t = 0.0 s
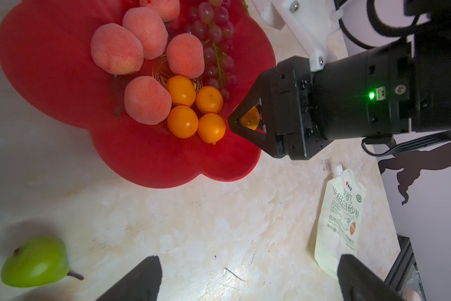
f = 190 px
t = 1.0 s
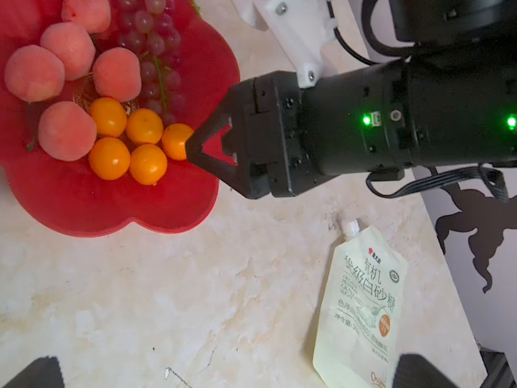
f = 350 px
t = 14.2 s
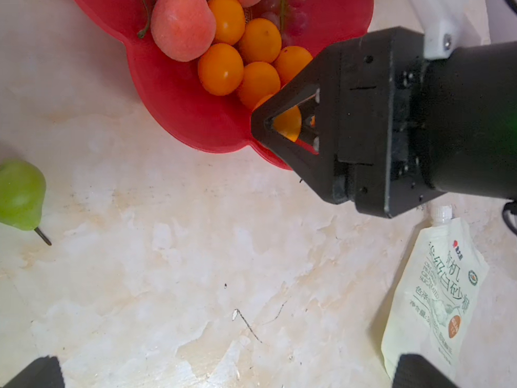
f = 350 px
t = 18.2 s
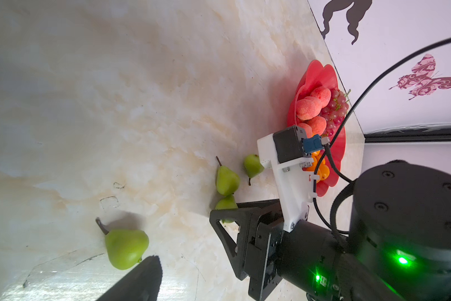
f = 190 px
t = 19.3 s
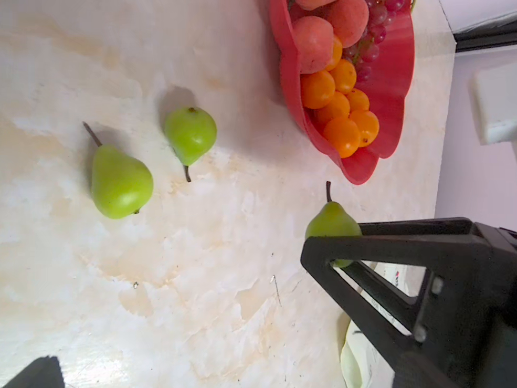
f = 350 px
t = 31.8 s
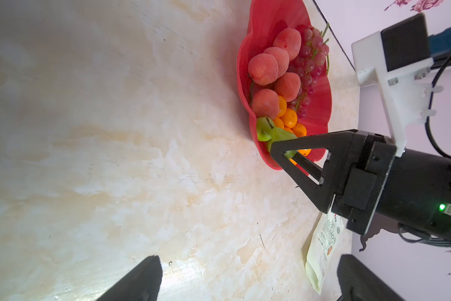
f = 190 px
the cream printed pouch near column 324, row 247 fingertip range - 0.428 m.
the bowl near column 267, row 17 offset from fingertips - Right by 0.030 m; up by 0.135 m; forward by 0.248 m.
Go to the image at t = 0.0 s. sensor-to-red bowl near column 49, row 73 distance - 0.134 m.
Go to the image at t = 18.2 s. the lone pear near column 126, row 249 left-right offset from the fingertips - Left by 0.099 m.
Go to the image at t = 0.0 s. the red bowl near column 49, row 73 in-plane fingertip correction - Left by 0.141 m; up by 0.080 m.
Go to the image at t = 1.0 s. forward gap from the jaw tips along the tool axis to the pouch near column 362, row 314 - 0.247 m.
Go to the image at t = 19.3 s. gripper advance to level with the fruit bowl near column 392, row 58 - 0.339 m.
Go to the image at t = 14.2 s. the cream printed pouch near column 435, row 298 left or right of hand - Right.
